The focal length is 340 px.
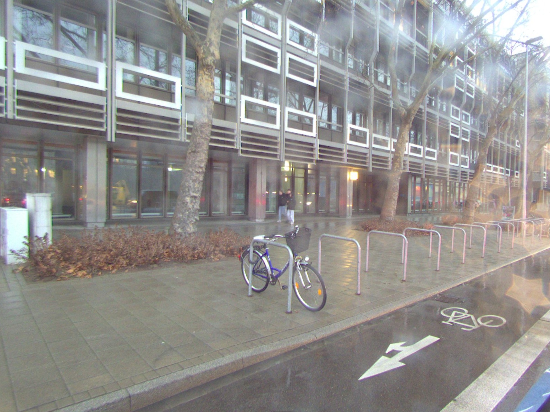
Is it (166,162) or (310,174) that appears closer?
(166,162)

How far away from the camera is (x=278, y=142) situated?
1591 cm

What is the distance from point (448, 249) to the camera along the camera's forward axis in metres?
10.3

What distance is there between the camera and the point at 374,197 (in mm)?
28820

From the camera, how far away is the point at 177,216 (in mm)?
8466

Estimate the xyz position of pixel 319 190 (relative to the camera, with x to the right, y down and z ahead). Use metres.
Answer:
(3.15, -1.10, 24.02)

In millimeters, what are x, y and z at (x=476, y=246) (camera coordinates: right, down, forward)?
(6701, 1294, 11167)

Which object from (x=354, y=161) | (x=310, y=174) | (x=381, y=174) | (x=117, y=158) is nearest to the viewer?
(x=117, y=158)

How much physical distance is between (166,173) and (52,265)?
11121mm

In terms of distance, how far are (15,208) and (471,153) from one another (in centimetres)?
3951

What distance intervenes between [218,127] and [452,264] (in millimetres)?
10602

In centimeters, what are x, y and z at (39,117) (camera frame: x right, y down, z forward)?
(-667, -242, 983)

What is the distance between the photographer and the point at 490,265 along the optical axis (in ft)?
26.4

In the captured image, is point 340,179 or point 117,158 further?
point 340,179

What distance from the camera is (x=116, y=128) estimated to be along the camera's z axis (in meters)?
11.2

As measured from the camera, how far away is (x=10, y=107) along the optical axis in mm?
9343

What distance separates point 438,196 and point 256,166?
22.6 meters

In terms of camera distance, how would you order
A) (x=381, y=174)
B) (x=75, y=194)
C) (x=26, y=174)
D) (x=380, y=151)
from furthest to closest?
1. (x=381, y=174)
2. (x=380, y=151)
3. (x=75, y=194)
4. (x=26, y=174)

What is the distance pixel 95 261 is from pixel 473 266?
26.5ft

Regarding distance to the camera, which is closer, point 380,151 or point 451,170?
point 380,151

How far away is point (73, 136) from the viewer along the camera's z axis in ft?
40.5

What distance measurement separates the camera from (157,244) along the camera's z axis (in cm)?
803

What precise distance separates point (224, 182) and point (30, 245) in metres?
13.4
